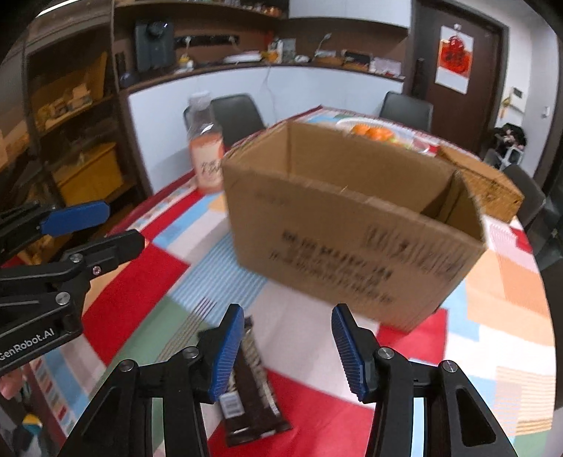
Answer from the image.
Guess how far the dark brown snack bar seen at (247, 385) is from the lens.
Options: 10.5 cm | 27.5 cm | 17.0 cm
Answer:
17.0 cm
Point (345, 87): how much farther than point (199, 60)?
Options: 54.1 cm | 38.5 cm
Answer:
38.5 cm
At what distance from the camera does point (469, 313) appear?
Options: 22.4 cm | 99.2 cm | 47.2 cm
Answer:
22.4 cm
Of the two, point (122, 94) and point (291, 105), which is closest to the camera?
Options: point (122, 94) | point (291, 105)
Answer:
point (122, 94)
Find the distance between point (195, 124) and the dark brown snack bar seen at (247, 385).
Options: 38.8 cm | 23.6 cm
Answer:
38.8 cm
What's the depth to point (368, 122)?
Options: 154.0 cm | 99.4 cm | 64.2 cm | 41.4 cm
Answer:
64.2 cm
Let me know the depth of point (195, 124).
Options: 24.1 cm | 50.7 cm | 73.6 cm | 34.9 cm
Answer:
34.9 cm
